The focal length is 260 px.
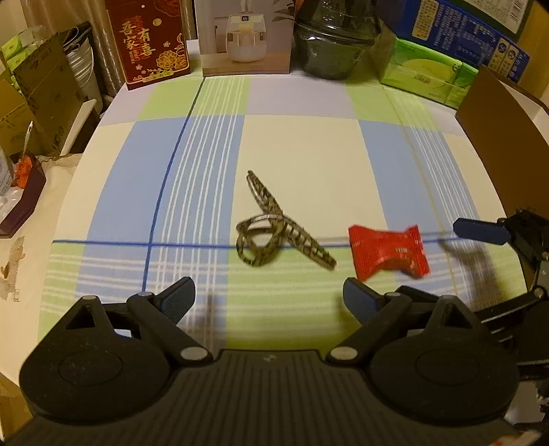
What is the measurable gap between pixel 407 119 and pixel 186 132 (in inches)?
12.10

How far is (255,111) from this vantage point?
0.30m

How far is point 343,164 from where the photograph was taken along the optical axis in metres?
0.27

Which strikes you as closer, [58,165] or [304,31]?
[304,31]

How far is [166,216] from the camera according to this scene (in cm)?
22.6

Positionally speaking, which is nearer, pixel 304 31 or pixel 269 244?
pixel 269 244

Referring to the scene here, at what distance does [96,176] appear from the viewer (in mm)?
245

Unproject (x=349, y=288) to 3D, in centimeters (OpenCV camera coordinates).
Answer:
(4.3, 3.8, 13.0)

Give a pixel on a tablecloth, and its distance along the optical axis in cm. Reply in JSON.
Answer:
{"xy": [302, 144], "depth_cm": 27.6}

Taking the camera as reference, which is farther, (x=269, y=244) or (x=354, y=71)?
(x=354, y=71)

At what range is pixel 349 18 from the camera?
253mm

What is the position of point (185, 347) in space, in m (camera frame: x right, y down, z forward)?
(-0.024, 0.037, 0.063)

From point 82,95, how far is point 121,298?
1.24 metres

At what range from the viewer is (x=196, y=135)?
0.915 ft

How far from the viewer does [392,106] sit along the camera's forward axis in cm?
33.0

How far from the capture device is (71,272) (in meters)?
0.19

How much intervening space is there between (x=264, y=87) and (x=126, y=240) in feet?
0.89

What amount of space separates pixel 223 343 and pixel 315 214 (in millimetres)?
138
